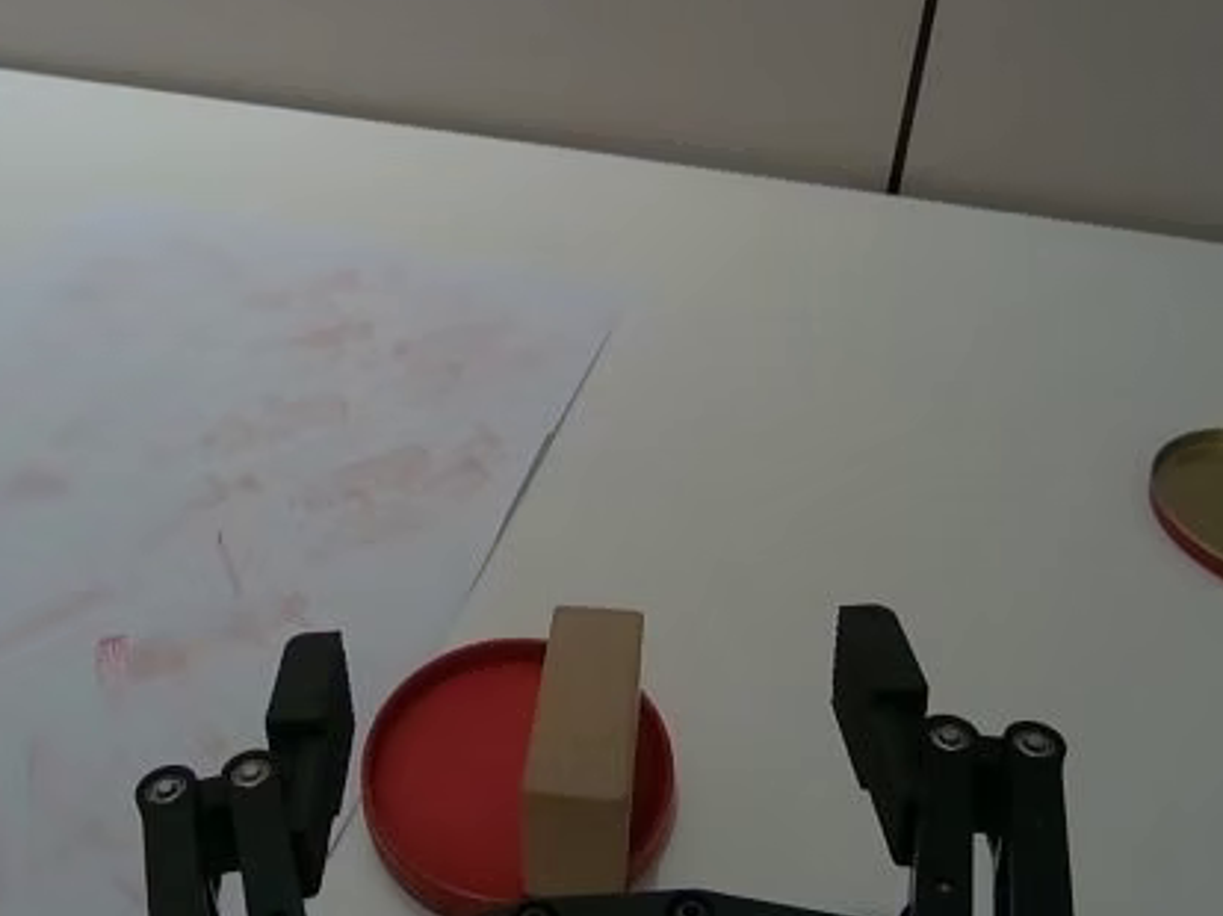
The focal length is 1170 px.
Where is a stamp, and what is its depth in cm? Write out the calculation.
Position in the image: (586, 749)
Endpoints: (529, 749), (632, 757)
Size in pixels = sqrt((632 - 529)**2 + (757 - 749)**2) = 103 px
True size ~ 1.8 cm
Distance from the camera = focal length * true size / size in pixels = 1170 * 1.8 / 103 = 20.4 cm
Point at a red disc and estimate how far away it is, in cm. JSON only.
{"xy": [432, 754], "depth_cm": 24.7}
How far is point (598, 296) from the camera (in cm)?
39.8
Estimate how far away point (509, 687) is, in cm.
26.1
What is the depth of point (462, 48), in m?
0.479
